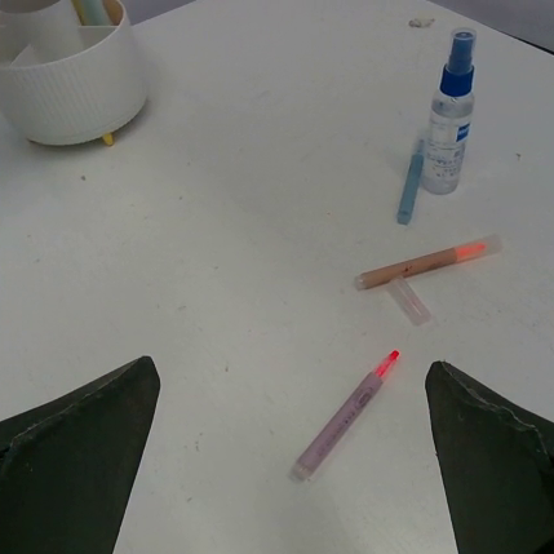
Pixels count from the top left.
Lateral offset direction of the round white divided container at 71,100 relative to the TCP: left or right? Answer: left
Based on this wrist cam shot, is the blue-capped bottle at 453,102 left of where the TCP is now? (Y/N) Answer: N
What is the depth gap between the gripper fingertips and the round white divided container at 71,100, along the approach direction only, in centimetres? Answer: 35.6 centimeters
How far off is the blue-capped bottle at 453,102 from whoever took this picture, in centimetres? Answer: 37.1 centimeters
